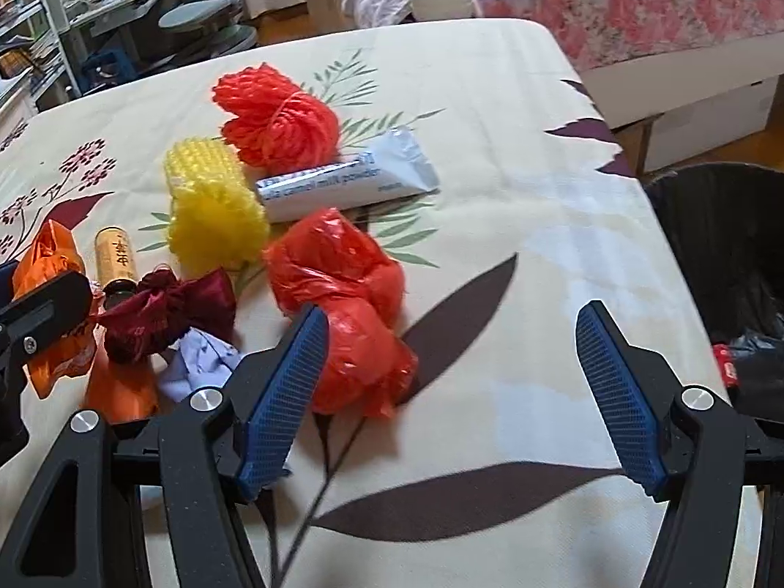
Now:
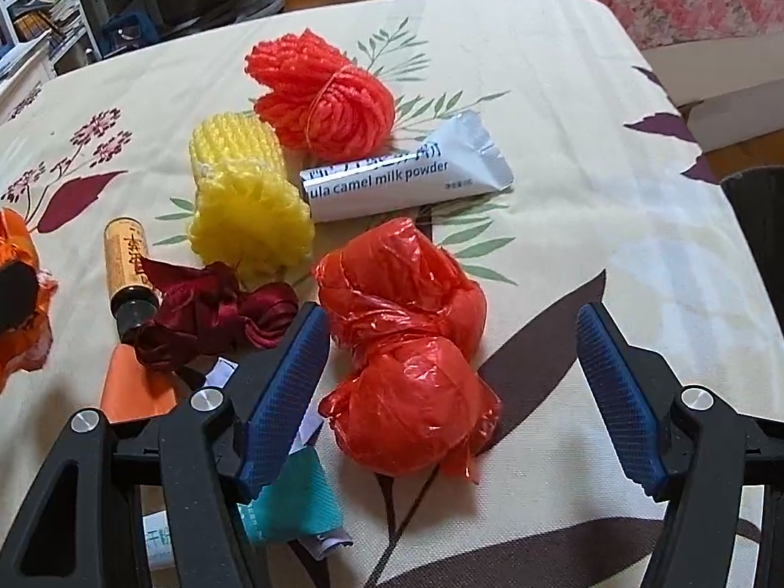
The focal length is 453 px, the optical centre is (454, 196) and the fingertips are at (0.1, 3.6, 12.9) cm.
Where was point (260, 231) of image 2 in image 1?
[225, 231]
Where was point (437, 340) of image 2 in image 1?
[356, 301]
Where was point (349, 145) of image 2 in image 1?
[300, 159]
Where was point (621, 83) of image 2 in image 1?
[548, 95]
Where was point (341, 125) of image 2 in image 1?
[292, 143]
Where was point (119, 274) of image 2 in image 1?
[109, 272]
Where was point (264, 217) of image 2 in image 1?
[227, 217]
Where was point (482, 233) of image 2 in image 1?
[410, 227]
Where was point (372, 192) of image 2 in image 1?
[316, 194]
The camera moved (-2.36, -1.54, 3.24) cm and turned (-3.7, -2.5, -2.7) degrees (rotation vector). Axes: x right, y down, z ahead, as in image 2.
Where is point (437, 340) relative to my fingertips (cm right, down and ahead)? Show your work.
Same point in image 1: (356, 301)
Lens distortion: small
Without the rotation = (356, 301) rotated by (3.7, 2.5, 2.7) degrees = (374, 266)
Shift in y = 266 - 340 = -74 px
Pixels from centre = 266 - 196 = 70 px
Depth = (focal length × move down - pixels from centre × move ahead) / shift = (453 × (-1.54) - 70 × 3.24) / (-74) = (-697.62 - 226.8) / (-74) = -924.42 / (-74) = 12.5 cm
Right of the camera = (x - centre x) × depth / focal length = (437 - 454) × 12.5 / 453 = -0.5 cm
Down from the camera = (y - centre y) × depth / focal length = (340 - 196) × 12.5 / 453 = 4.0 cm
From the fingertips = (right, down, depth) - fingertips = (-0.5, 4.0, 12.5) - (0.1, 3.6, 12.9) = (-0.6, 0.4, -0.4) cm
Between the fingers? yes
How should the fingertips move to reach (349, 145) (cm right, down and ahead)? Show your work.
Same point in image 1: (300, 159)
Lens distortion: too large to triangulate
Depth ≈ 20.6 cm
Right of the camera = (x - centre x) × depth / focal length = (349 - 454) × 20.6 / 453 = -4.8 cm
Down from the camera = (y - centre y) × depth / focal length = (145 - 196) × 20.6 / 453 = -2.3 cm
From the fingertips = (right, down, depth) - fingertips = (-4.8, -2.3, 20.6) - (0.1, 3.6, 12.9) = (-4.9, -5.9, 7.7) cm
Between the fingers? no
